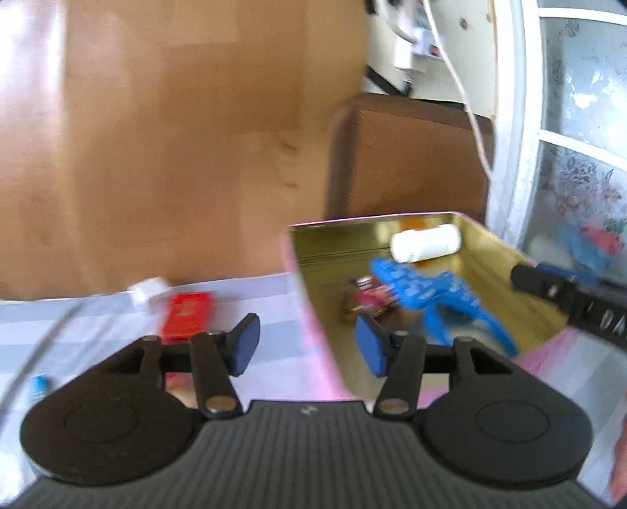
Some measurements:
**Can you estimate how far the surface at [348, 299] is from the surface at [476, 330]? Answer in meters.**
0.164 m

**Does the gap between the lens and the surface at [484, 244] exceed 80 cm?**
No

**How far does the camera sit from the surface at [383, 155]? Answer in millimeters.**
415 mm

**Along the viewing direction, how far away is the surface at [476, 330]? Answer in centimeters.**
29.5 cm

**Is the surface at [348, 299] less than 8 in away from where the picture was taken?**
No

